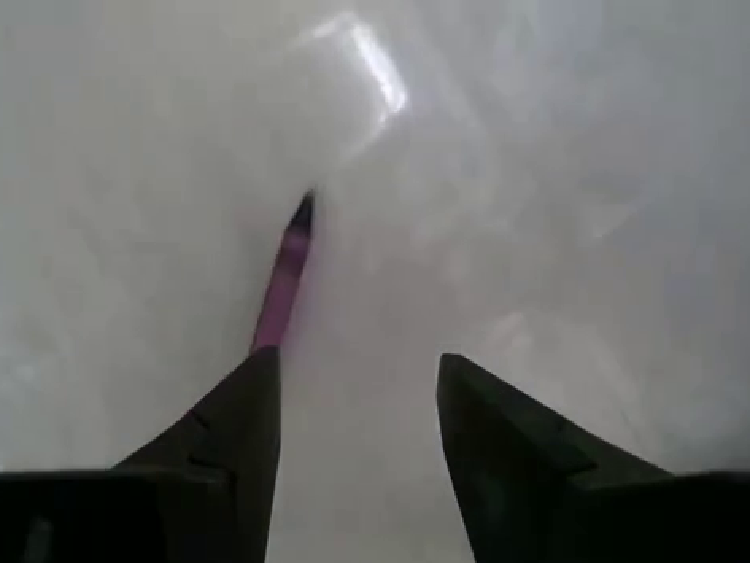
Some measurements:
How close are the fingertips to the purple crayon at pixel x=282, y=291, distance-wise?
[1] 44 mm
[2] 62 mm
1
